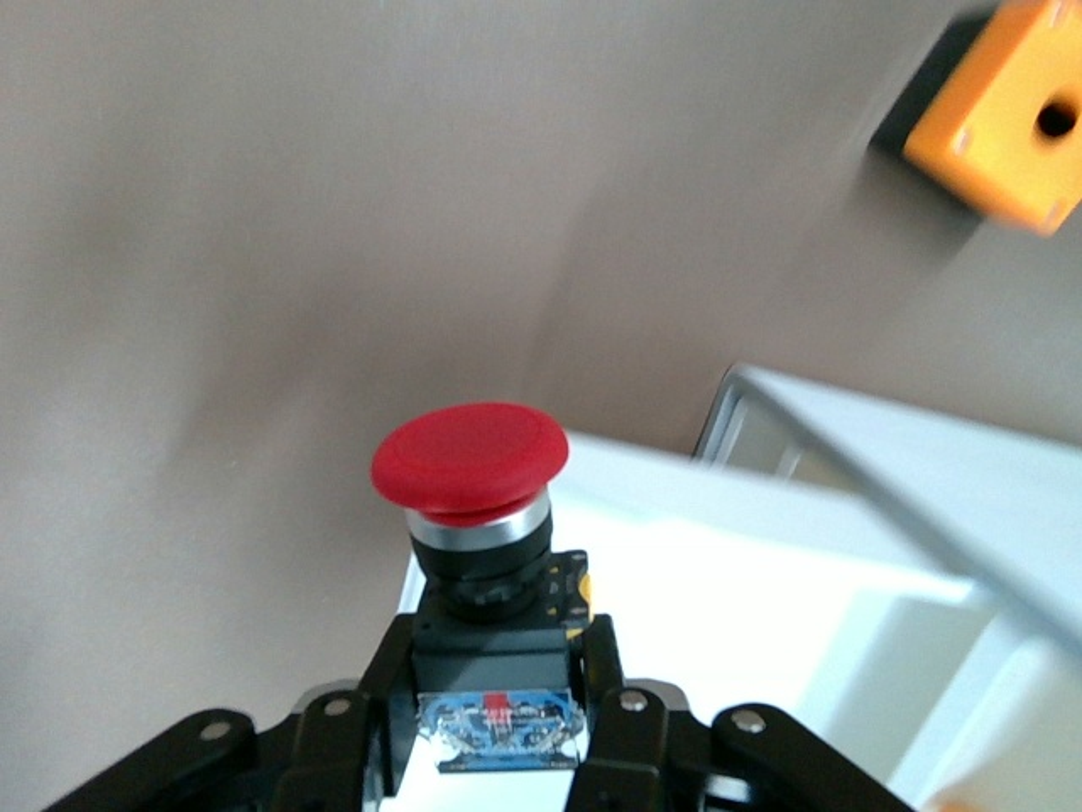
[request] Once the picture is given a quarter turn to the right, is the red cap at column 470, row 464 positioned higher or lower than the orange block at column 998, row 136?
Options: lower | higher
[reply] higher
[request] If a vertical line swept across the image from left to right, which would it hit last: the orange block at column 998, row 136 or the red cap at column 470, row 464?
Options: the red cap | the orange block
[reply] the orange block
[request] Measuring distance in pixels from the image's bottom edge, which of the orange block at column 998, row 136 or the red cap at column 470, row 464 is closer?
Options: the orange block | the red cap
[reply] the red cap
